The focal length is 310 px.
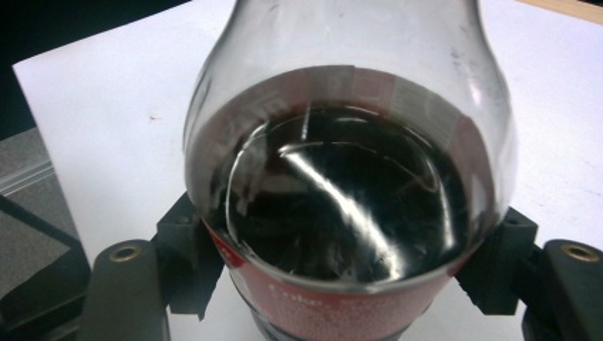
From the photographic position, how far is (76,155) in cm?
25.7

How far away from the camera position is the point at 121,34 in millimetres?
385

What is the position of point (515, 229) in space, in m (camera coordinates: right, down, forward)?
(0.051, 0.014, 0.073)

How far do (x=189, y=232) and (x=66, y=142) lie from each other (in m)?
0.268

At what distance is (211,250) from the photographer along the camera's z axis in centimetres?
8.1

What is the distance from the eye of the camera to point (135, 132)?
26.8 cm

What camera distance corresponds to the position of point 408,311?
7.1 centimetres

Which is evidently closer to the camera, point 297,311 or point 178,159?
point 297,311

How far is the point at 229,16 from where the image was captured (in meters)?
0.391

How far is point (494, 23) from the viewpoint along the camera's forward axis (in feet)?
1.124

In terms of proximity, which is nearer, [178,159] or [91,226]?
[91,226]

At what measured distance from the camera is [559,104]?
0.829 ft

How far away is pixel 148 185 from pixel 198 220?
0.584 feet

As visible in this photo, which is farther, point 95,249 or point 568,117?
point 568,117

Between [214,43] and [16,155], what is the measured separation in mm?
1054

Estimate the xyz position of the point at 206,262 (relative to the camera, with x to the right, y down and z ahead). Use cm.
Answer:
(-2.4, 2.4, 7.9)
